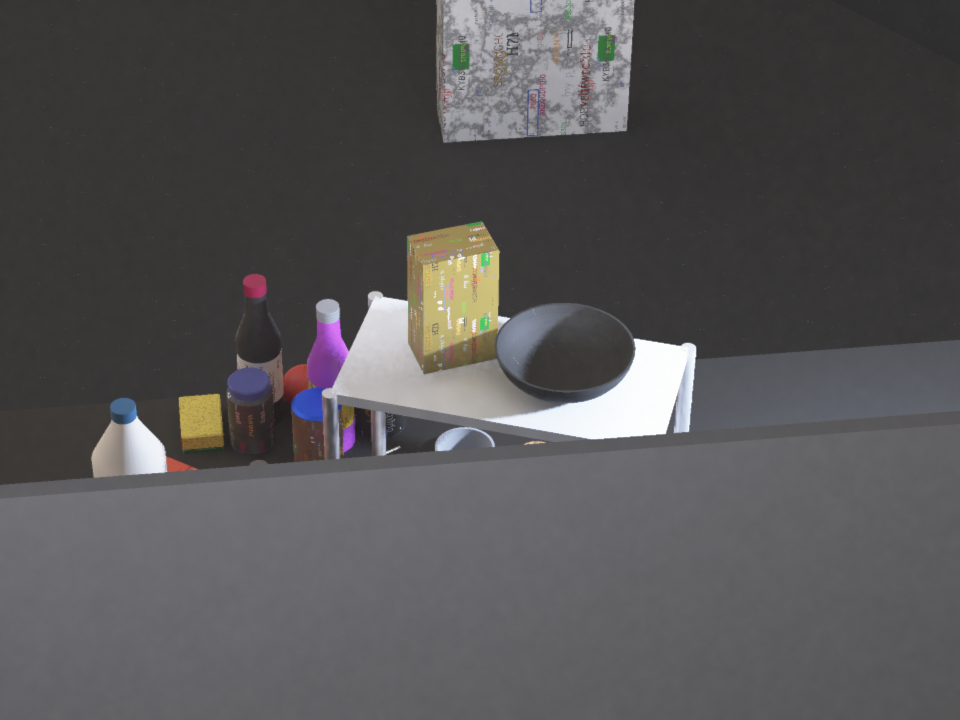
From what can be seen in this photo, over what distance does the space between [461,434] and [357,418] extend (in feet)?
0.668

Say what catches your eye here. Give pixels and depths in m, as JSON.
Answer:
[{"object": "bowl", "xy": [564, 352], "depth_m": 2.886}, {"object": "jar", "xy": [250, 411], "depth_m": 3.134}]

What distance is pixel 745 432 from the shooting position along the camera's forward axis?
238.6 centimetres

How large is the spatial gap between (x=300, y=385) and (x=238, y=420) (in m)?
0.118

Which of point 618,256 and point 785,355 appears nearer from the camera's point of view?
point 785,355

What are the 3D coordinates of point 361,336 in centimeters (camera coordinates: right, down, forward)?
(-14.6, -2.9, 291.4)

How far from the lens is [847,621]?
256.7cm

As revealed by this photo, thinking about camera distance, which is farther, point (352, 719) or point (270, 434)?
point (270, 434)

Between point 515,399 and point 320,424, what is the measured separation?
0.352 m

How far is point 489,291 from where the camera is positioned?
9.223 feet

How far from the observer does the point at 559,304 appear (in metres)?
2.887

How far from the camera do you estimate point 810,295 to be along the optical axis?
4643 millimetres

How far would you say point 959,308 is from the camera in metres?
4.616

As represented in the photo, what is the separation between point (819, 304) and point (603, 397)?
6.137ft

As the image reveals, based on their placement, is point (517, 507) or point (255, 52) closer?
point (517, 507)

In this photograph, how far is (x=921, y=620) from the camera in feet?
8.467

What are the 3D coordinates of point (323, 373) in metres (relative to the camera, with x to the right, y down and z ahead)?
(-0.205, 0.018, 3.105)

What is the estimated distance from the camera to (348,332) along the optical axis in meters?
4.540
